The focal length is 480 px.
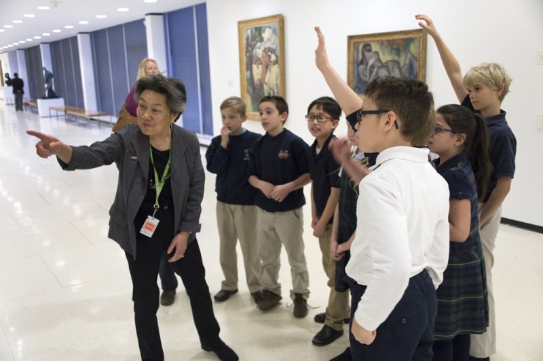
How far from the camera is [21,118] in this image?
20.2m

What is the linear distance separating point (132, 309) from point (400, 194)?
2773 millimetres

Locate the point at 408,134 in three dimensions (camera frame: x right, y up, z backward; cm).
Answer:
(43, 15, -151)

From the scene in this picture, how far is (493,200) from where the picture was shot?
255 cm

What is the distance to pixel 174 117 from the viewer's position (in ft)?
8.57

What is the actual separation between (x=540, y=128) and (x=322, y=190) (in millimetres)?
3352

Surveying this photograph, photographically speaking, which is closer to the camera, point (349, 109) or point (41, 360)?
point (349, 109)

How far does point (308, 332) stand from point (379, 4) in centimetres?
492

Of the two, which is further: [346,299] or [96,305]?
[96,305]

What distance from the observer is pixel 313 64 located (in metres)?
7.96

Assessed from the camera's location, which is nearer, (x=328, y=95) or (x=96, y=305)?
(x=96, y=305)

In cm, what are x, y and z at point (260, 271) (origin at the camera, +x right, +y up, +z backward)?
(-8, -68, -355)

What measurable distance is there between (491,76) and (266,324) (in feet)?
6.88

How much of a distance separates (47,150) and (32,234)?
3779 mm

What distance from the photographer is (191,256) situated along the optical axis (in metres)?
2.71

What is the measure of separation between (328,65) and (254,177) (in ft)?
4.07

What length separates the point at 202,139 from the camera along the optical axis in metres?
12.4

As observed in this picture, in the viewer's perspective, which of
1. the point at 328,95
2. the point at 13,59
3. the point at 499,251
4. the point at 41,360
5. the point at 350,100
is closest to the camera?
the point at 350,100

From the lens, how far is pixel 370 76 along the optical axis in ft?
22.1

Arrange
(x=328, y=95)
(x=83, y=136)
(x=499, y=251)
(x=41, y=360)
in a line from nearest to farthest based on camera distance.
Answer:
(x=41, y=360)
(x=499, y=251)
(x=328, y=95)
(x=83, y=136)

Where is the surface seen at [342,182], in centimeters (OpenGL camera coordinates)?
(36, -1, -247)

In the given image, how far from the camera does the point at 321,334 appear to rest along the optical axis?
3.04m

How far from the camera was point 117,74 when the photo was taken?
1758 centimetres
